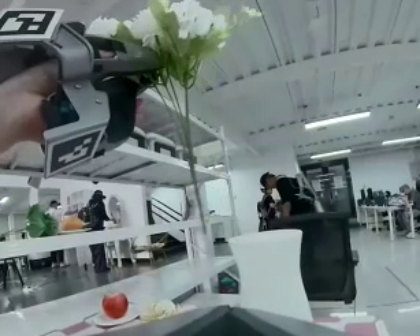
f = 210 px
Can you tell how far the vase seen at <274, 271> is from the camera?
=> The vase seen at <274, 271> sits about 166 millimeters away.
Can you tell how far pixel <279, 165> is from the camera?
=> Pixel <279, 165> sits about 5120 millimeters away.
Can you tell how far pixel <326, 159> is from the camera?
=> Pixel <326, 159> sits about 4667 millimeters away.
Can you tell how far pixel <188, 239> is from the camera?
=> Pixel <188, 239> sits about 2299 millimeters away.
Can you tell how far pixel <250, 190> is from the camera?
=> Pixel <250, 190> sits about 5242 millimeters away.
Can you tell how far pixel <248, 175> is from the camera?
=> Pixel <248, 175> sits about 5365 millimeters away.
